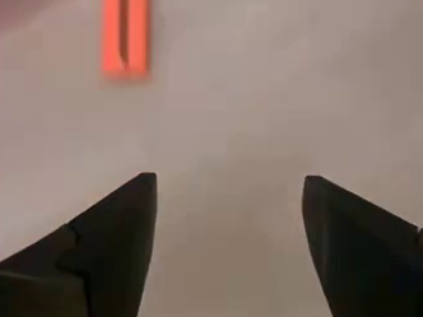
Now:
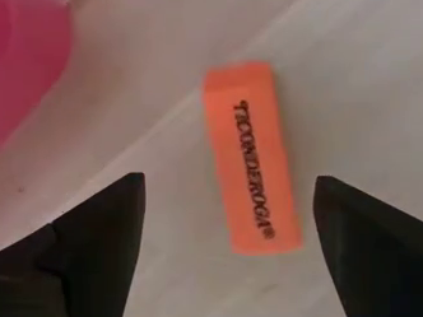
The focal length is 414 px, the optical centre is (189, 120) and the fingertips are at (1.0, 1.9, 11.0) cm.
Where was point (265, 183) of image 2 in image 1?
[130, 30]
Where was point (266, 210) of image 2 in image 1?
[127, 47]
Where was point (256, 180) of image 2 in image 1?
[124, 27]
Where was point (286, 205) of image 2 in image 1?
[141, 47]
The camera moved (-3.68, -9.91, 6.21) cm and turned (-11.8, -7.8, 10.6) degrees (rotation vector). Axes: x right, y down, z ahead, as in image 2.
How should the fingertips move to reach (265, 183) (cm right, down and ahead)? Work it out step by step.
Match in image 1: (130, 30)
Lens distortion: small
Without the rotation = (130, 30) rotated by (11.8, 7.8, -10.6) degrees = (160, -54)
Disparity in y = -54 - 183 = -237 px
Pixels from centre = -54 - 120 = -174 px
Depth = (focal length * move down - pixels from centre * move ahead) / disparity = (414 * (-9.91) - (-174) * 6.21) / (-237) = (-4102.74 - (-1080.54)) / (-237) = -3022.2 / (-237) = 12.8 cm
Right of the camera = (x - centre x) * depth / focal length = (265 - 189) * 12.8 / 414 = 2.3 cm
Down from the camera = (y - centre y) * depth / focal length = (183 - 120) * 12.8 / 414 = 1.9 cm
Offset = (right, down, depth) - fingertips = (2.3, 1.9, 12.8) - (1.0, 1.9, 11.0) = (1.3, 0.0, 1.8) cm
Between the fingers? no
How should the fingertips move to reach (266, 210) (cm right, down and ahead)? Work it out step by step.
Match in image 1: (127, 47)
Lens distortion: small
Without the rotation = (127, 47) rotated by (11.8, 7.8, -10.6) degrees = (161, -35)
Disparity in y = -35 - 210 = -245 px
Pixels from centre = -35 - 120 = -155 px
Depth = (focal length * move down - pixels from centre * move ahead) / disparity = (414 * (-9.91) - (-155) * 6.21) / (-245) = (-4102.74 - (-962.55)) / (-245) = -3140.19 / (-245) = 12.8 cm
Right of the camera = (x - centre x) * depth / focal length = (266 - 189) * 12.8 / 414 = 2.4 cm
Down from the camera = (y - centre y) * depth / focal length = (210 - 120) * 12.8 / 414 = 2.8 cm
Offset = (right, down, depth) - fingertips = (2.4, 2.8, 12.8) - (1.0, 1.9, 11.0) = (1.4, 0.9, 1.8) cm
Between the fingers? maybe
